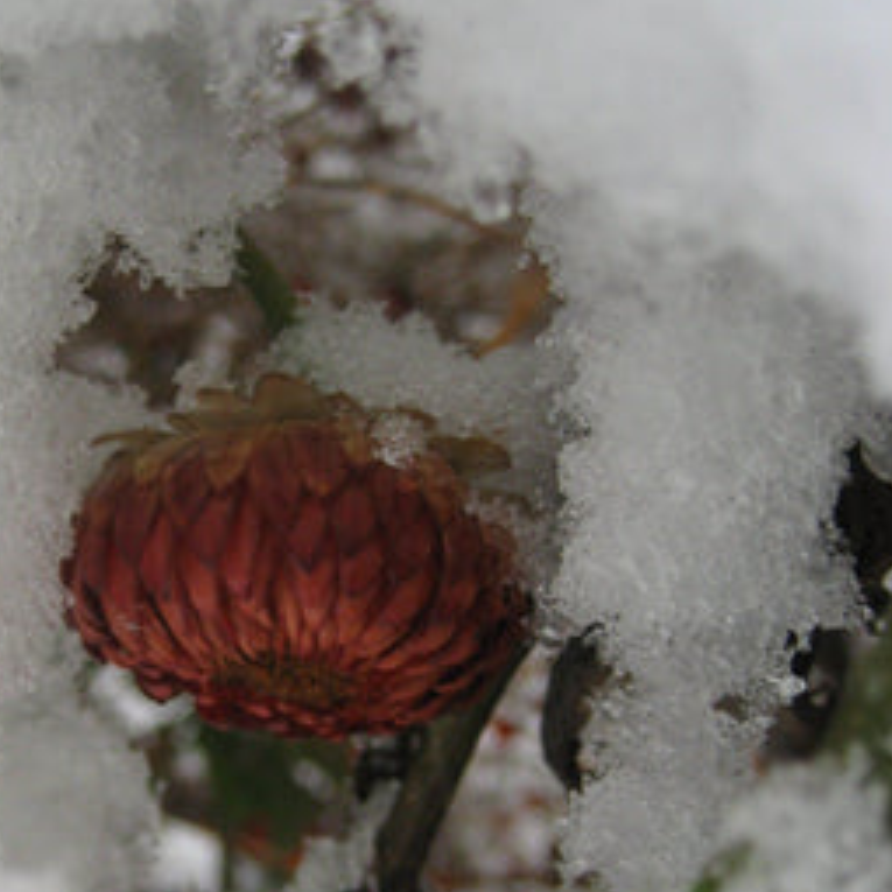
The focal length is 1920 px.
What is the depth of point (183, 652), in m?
0.16
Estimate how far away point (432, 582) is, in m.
0.15
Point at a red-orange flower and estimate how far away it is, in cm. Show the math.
Pixel: (295, 564)
Opposite edges: (75, 526), (522, 606)
Apparent span = √((522 − 75)² + (606 − 526)²) = 454 px
Real span ≈ 3.7 cm
Distance = focal length × real span / apparent span = 1920 × 3.7 / 454 = 15.6 cm
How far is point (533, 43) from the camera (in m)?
0.13
